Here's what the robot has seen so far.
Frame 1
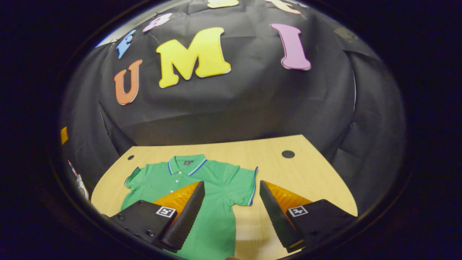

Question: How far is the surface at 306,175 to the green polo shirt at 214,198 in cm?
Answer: 29.6

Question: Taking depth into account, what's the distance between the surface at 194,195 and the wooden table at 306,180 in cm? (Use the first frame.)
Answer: 33.9

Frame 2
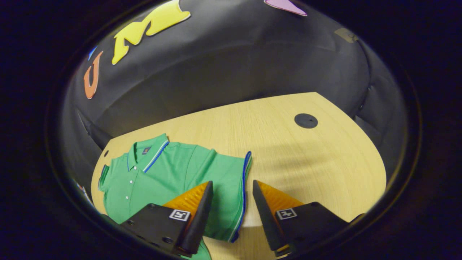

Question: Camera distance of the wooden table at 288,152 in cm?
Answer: 16.8

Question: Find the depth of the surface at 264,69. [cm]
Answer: 25.8

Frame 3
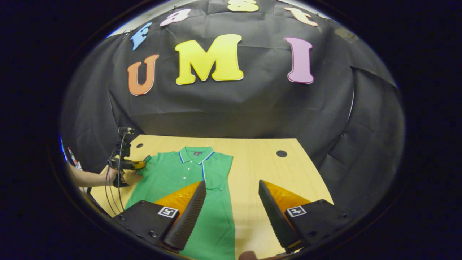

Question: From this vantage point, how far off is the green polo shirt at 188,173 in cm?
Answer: 40.8

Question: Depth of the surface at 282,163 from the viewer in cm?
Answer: 45.4

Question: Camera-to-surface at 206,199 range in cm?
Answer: 30.8

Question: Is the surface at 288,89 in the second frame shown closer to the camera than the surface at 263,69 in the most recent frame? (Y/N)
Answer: Y

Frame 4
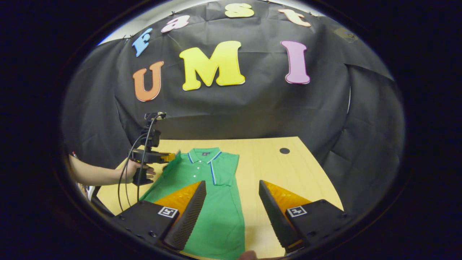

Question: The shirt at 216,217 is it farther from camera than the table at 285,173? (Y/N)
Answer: N

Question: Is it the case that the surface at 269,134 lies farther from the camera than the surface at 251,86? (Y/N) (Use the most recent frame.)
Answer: Y

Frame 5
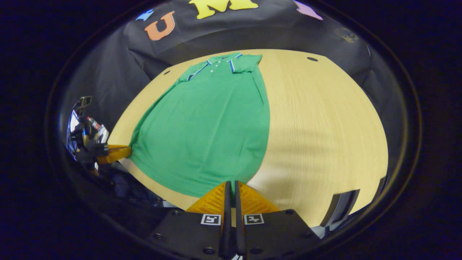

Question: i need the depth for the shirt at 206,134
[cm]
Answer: 20.8

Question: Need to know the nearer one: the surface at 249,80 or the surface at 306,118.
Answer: surface at 306,118

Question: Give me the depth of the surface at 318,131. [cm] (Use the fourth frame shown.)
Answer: 60.3

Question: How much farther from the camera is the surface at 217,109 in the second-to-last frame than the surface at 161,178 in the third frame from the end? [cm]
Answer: 24.5

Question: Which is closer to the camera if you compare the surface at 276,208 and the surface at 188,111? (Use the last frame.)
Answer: surface at 276,208

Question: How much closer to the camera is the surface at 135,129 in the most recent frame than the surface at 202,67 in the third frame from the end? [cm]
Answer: 18.8

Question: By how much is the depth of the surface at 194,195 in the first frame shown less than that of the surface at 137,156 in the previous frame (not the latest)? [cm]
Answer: 14.1

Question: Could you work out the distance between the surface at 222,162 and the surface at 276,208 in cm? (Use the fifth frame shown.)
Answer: 11.2

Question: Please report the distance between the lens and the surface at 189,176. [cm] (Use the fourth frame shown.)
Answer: 41.8

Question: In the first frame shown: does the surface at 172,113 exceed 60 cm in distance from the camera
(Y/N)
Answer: N

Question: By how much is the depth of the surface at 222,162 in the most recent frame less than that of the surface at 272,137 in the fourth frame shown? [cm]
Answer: 50.6

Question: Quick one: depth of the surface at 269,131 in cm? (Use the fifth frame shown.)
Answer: 18.8

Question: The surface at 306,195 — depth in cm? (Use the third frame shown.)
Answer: 28.6

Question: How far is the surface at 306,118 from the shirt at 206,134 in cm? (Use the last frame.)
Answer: 19.4

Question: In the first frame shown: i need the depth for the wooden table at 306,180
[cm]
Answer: 27.6

